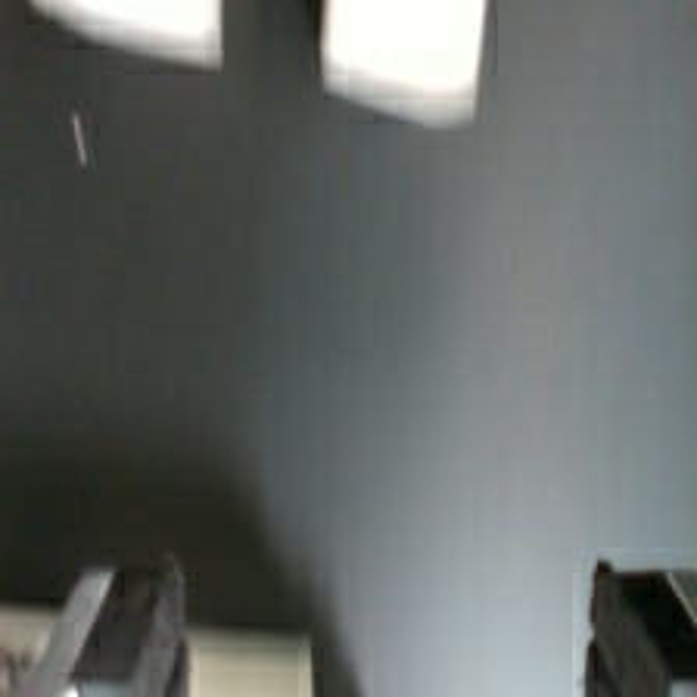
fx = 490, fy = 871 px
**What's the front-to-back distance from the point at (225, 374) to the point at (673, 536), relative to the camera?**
Approx. 2.5 cm.

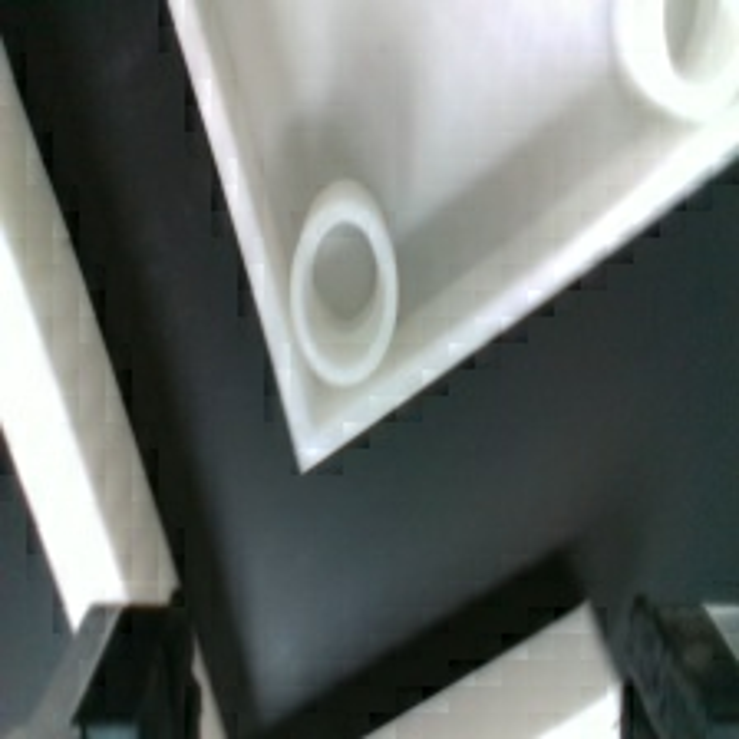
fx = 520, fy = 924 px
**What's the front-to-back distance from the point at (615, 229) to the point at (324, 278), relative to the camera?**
Approx. 3.0 cm.

